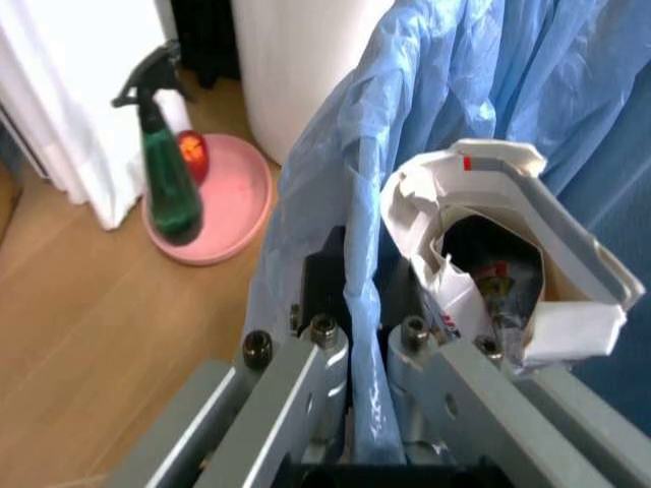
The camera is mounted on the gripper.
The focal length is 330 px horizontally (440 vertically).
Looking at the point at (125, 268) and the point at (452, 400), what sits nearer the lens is the point at (452, 400).
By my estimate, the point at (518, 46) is 0.165m from the camera.
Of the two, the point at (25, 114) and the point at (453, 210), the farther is the point at (25, 114).
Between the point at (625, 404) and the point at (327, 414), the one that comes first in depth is the point at (327, 414).
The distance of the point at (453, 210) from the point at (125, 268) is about 0.523m.
